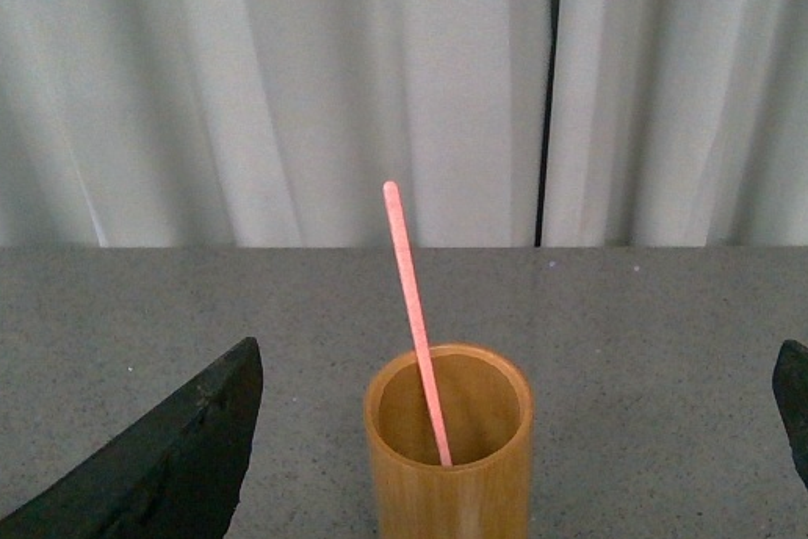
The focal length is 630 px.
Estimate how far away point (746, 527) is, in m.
0.373
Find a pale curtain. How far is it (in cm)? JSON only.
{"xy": [265, 22], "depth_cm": 52.0}
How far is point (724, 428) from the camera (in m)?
0.438
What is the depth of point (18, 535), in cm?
6.1
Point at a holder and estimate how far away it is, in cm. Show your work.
Position in the image: (448, 491)
Edges: (371, 463), (530, 463)
Size in the image = 530 - 371 = 159 px
Actual size ≈ 7.2 cm
Depth = focal length · actual size / size in the image = 630 · 7.2 / 159 = 28.5 cm
